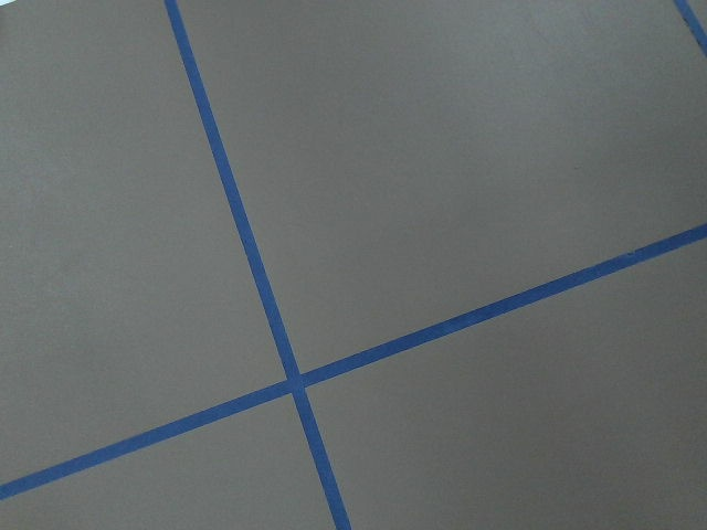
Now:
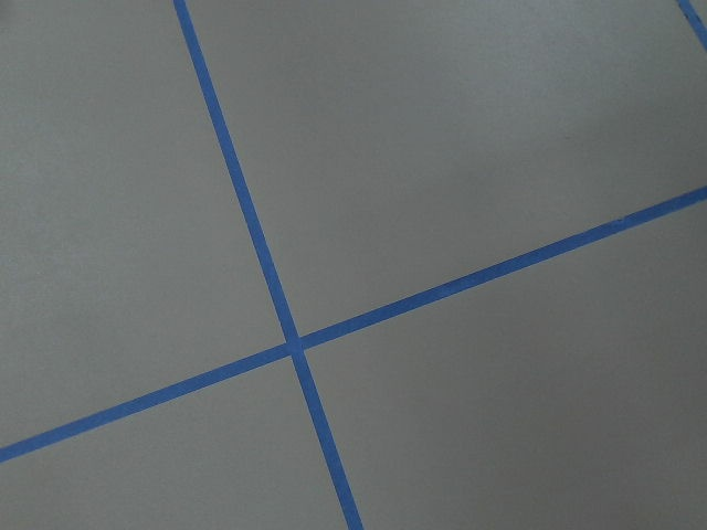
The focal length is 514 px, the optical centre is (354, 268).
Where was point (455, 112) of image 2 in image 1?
[461, 140]
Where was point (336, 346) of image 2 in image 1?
[338, 383]
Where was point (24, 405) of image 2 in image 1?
[18, 443]
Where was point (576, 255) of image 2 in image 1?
[584, 290]
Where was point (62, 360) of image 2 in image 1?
[57, 396]
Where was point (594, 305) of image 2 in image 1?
[604, 342]
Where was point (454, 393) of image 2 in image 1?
[460, 433]
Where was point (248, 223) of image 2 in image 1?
[248, 255]
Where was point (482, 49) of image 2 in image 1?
[488, 74]
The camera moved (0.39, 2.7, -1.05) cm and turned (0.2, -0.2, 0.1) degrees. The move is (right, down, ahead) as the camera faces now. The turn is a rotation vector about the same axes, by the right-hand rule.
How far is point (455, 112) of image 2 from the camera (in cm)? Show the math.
Match in image 1: (461, 140)
Lens distortion: small
Without the rotation = (461, 140) rotated by (-0.2, 0.2, -0.1) degrees = (463, 142)
Disparity in y = 142 − 112 = 30 px
Pixels from centre = 142 − 268 = -126 px
Depth = (focal length × move down − pixels from centre × move ahead) ÷ disparity = (514 × 2.7 − (-126) × (-1.05)) ÷ 30 = (1387.8 − 132.3) ÷ 30 = 1255.5 ÷ 30 = 41.9 cm
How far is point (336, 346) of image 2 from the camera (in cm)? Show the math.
Match in image 1: (338, 383)
Lens distortion: small
Without the rotation = (338, 383) rotated by (-0.2, 0.2, -0.1) degrees = (340, 385)
Disparity in y = 385 − 346 = 39 px
Pixels from centre = 385 − 268 = 117 px
Depth = (focal length × move down − pixels from centre × move ahead) ÷ disparity = (514 × 2.7 − 117 × (-1.05)) ÷ 39 = (1387.8 − (-122.85)) ÷ 39 = 1510.65 ÷ 39 = 38.7 cm
